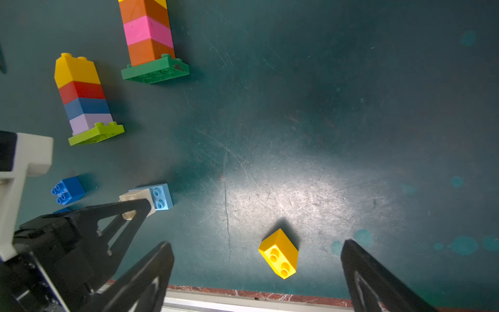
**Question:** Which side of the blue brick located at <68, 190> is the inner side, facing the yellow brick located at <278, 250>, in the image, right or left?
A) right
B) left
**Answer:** A)

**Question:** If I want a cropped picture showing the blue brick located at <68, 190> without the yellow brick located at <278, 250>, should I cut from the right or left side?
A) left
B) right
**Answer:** B)

